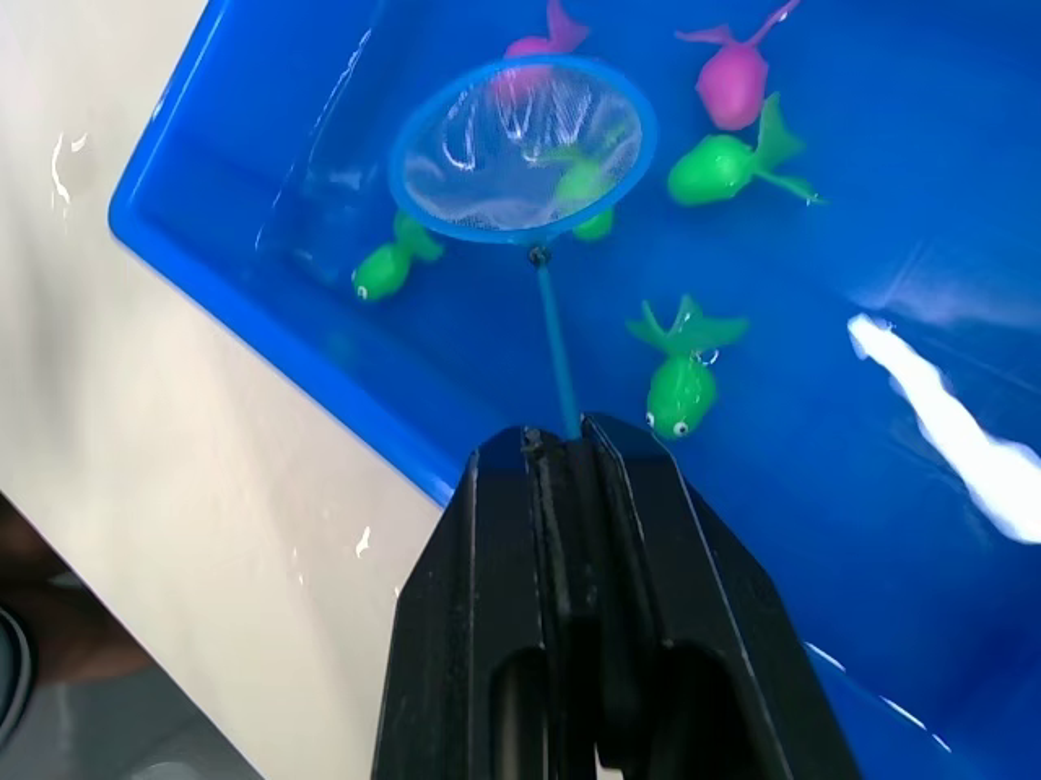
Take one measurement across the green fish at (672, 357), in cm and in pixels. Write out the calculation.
Actual size ≈ 3.4 cm
Edges: (646, 418), (695, 306)
Apparent size = sqrt((695 - 646)^2 + (418 - 306)^2) = 122 px
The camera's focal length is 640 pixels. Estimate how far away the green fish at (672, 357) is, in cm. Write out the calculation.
Distance from the camera = focal length * actual size / apparent size = 640 * 3.4 / 122 = 17.8 cm
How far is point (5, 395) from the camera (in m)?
0.332
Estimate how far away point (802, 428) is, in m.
0.164
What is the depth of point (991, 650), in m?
0.143
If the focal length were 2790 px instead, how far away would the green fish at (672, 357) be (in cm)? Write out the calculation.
Distance from the camera = focal length * actual size / apparent size = 2790 * 3.4 / 122 = 77.8 cm
